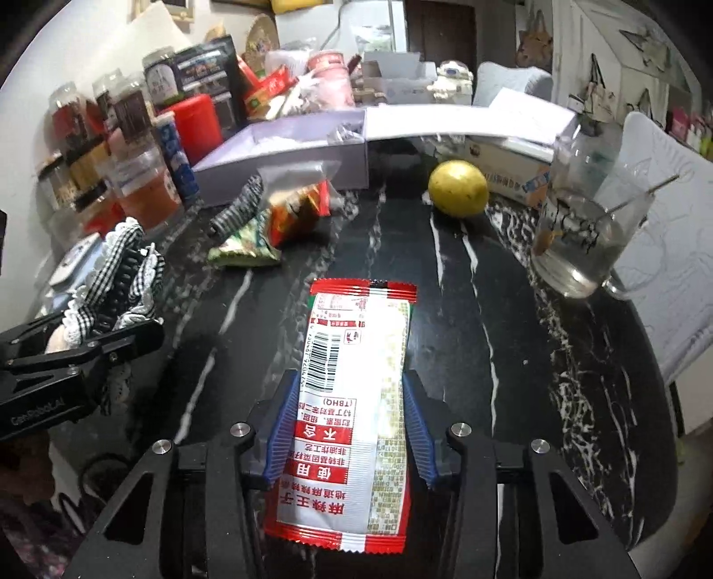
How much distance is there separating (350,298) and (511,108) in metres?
0.417

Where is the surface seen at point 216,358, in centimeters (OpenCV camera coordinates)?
(-9.1, 3.7, 16.7)

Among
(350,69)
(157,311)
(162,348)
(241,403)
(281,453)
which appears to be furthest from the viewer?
(350,69)

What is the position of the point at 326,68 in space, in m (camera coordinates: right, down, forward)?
(-0.052, -0.492, 0.414)

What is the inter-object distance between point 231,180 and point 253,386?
0.854ft

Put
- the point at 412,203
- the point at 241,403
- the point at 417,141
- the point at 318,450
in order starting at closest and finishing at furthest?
1. the point at 318,450
2. the point at 241,403
3. the point at 412,203
4. the point at 417,141

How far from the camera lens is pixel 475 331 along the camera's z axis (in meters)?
0.164

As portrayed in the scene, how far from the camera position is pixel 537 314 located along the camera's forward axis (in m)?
0.167

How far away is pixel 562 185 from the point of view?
5.11 inches

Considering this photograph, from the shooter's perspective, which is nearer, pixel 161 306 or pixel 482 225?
pixel 161 306

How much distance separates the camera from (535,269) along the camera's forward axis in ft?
0.625

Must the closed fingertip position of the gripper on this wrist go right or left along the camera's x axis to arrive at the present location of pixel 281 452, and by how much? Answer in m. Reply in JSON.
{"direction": "left", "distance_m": 0.024}

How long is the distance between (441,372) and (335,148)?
245mm

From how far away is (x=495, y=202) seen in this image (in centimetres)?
26.6

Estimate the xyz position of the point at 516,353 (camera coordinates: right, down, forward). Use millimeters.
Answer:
(105, 31, 150)

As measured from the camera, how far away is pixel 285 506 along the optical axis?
8.6 centimetres

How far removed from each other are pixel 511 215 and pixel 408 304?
0.205 metres

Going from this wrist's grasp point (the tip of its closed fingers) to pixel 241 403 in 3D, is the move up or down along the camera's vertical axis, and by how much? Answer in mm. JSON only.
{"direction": "down", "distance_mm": 22}

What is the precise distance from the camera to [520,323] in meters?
0.163

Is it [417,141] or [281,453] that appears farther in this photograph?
[417,141]

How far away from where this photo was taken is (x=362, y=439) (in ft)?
0.332

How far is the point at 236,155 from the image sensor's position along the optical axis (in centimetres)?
38.4

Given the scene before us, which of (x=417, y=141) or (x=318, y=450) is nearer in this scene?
(x=318, y=450)

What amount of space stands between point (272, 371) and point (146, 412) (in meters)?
0.103

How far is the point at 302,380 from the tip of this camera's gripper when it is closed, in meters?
0.025

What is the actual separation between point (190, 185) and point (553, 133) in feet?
1.671

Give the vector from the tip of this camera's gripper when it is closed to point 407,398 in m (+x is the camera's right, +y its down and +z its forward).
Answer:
(0.021, 0.001, -0.027)
